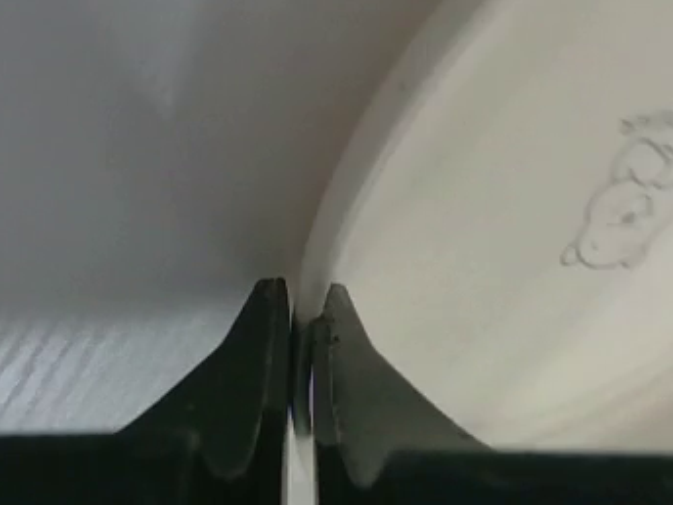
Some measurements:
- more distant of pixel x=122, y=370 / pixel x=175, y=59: pixel x=122, y=370
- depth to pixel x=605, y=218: 17 cm
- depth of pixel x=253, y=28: 12 cm
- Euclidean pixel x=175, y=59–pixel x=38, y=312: 5 cm
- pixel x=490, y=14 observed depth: 13 cm
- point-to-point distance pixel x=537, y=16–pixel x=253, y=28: 5 cm
